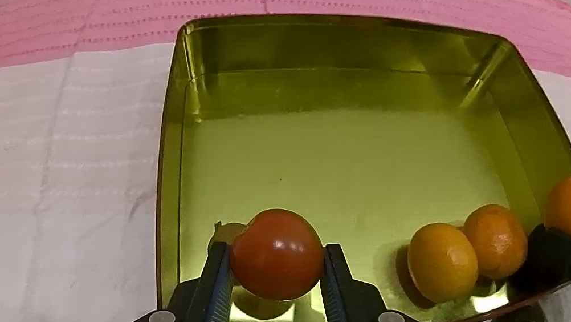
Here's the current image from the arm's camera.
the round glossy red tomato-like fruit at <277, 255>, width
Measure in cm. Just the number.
2.9
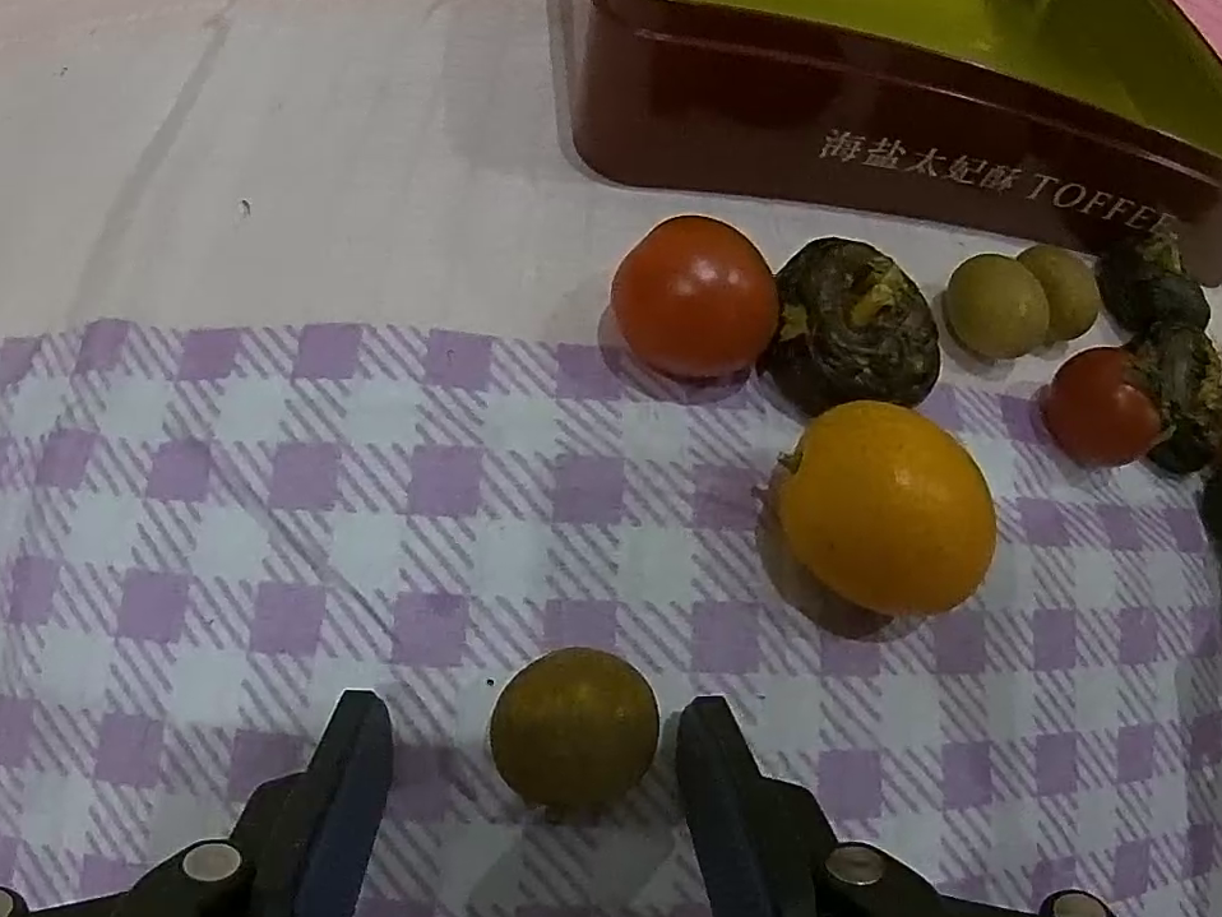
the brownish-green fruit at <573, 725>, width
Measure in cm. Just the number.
2.5
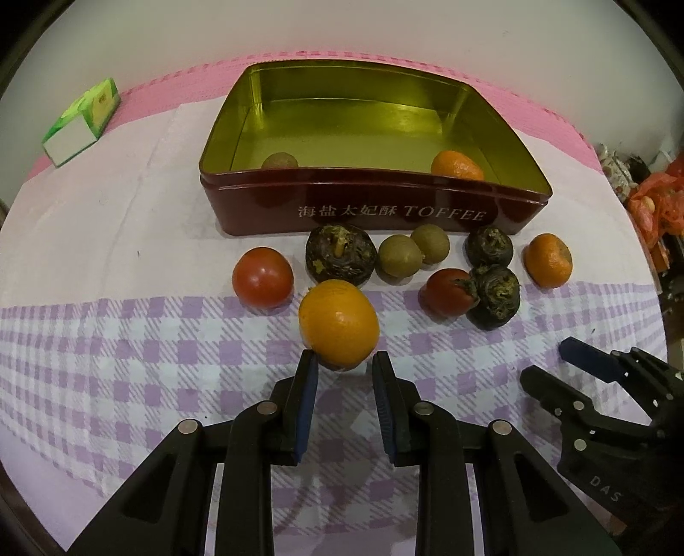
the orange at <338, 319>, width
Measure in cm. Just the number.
3.9
